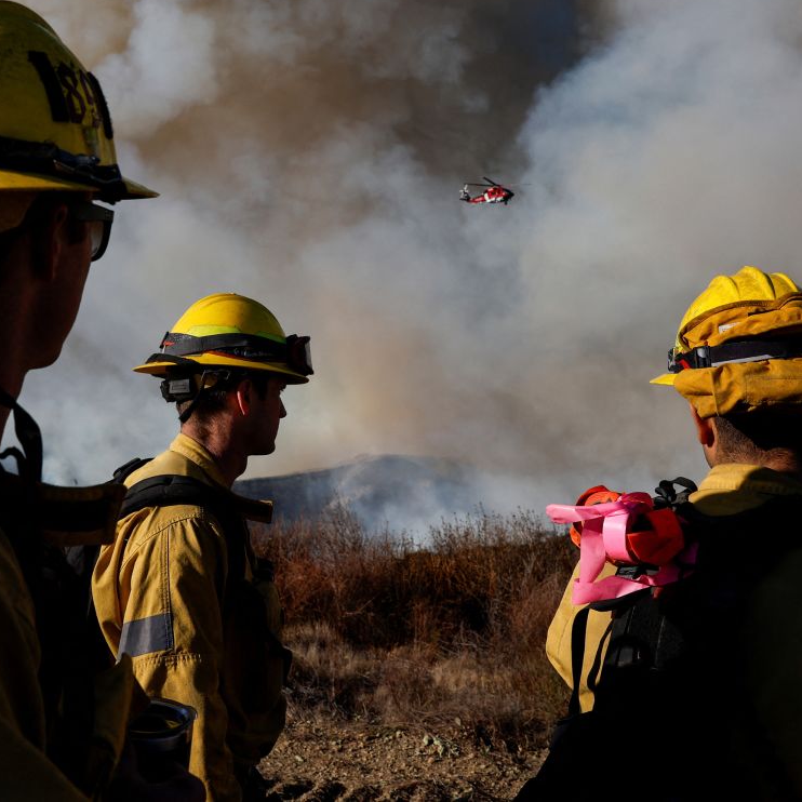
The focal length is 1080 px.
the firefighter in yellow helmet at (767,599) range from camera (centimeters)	129.0
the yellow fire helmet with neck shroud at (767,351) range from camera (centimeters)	144.3
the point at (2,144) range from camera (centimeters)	104.3
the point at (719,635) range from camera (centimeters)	128.9
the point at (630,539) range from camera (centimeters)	129.0
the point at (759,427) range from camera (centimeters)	146.2
